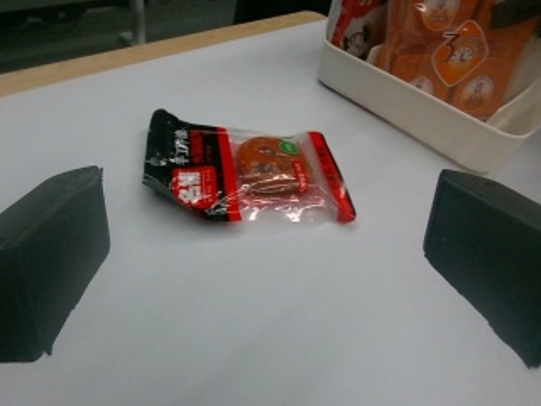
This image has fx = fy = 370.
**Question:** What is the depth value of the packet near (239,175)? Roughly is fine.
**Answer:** Approx. 28cm.

